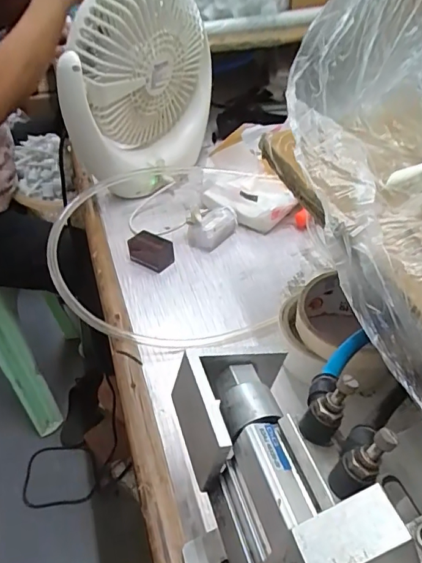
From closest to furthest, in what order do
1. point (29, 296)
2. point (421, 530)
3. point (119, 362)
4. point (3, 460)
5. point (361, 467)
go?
point (361, 467) < point (421, 530) < point (119, 362) < point (3, 460) < point (29, 296)

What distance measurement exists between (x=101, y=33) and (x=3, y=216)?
20.50 inches

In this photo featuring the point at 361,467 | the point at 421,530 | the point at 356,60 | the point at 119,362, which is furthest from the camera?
the point at 119,362

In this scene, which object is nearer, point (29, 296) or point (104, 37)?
point (104, 37)

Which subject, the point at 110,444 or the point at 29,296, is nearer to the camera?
the point at 110,444

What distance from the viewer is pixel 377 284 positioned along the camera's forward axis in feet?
0.659

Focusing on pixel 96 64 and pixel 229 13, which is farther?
pixel 229 13

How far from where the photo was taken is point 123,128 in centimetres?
53.3

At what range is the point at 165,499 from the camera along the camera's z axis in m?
0.275

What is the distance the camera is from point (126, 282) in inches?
17.62

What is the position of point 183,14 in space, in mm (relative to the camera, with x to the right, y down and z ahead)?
(-29, -277, 500)

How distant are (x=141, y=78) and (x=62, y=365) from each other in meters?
1.097

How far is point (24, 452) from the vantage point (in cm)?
110.0

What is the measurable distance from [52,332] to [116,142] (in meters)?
0.962

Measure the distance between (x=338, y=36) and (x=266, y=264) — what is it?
0.737 feet

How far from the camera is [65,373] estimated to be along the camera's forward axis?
55.76 inches

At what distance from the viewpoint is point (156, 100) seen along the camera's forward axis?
20.62 inches

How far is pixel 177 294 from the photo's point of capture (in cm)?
42.6

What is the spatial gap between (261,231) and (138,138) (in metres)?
0.189

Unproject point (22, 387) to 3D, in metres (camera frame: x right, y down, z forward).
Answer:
(-0.425, 0.238, 1.069)

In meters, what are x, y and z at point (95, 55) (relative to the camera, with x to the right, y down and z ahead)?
(-0.111, -0.216, 0.459)

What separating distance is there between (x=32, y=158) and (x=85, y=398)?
21.83 inches

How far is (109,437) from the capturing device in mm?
1094
